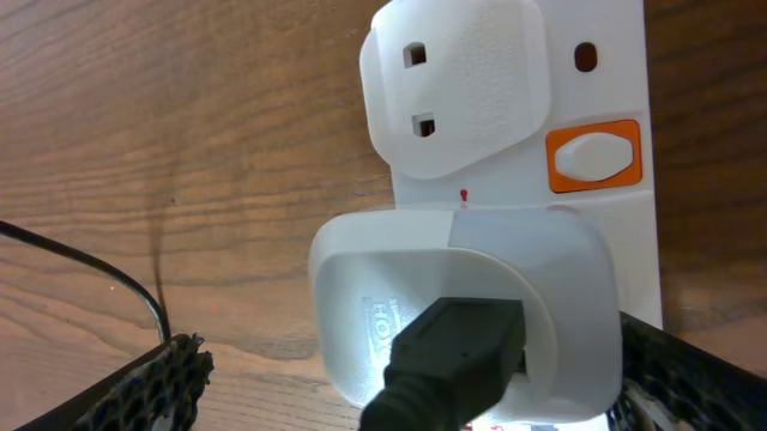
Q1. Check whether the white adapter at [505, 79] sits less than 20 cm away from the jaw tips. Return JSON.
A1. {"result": true}

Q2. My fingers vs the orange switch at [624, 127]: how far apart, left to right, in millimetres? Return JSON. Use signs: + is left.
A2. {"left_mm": -58}

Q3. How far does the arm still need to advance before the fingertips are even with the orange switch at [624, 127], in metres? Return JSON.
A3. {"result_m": 0.020}

